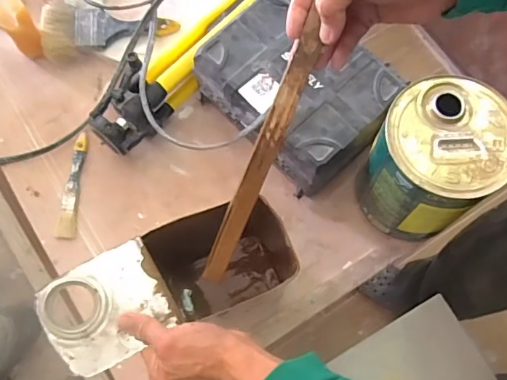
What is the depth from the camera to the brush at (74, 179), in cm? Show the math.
Edge pixels: (79, 133), (65, 240)
True size across the line of sight ≈ 17.0 cm
Size in pixels = √((79 − 65)² + (240 − 133)²) = 108 px
Focal length ≈ 480 px
Depth = focal length × true size ÷ size in pixels = 480 × 17.0 ÷ 108 = 75.6 cm
